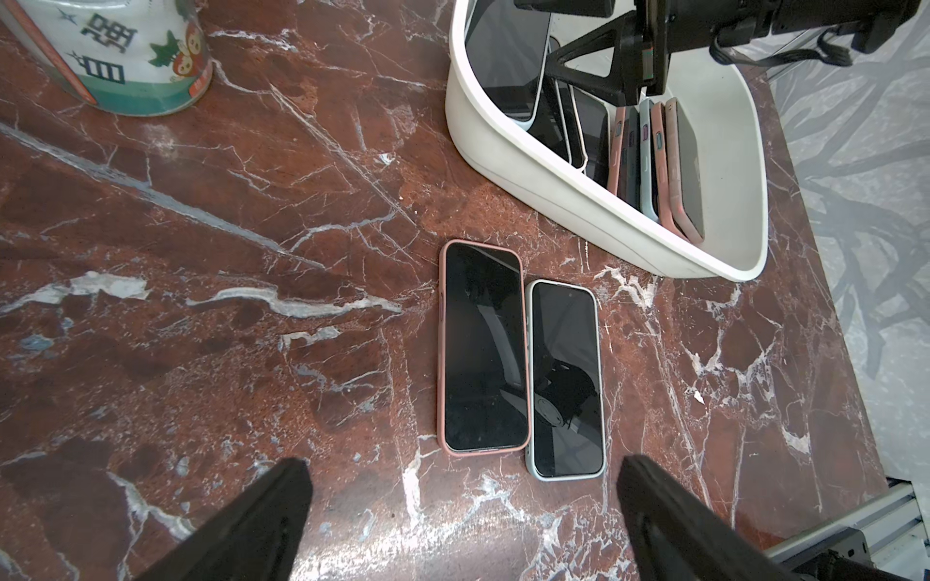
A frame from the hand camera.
does the pink-cased phone at (x=441, y=372) fall within 30 cm of gripper tips
(Y/N)
Y
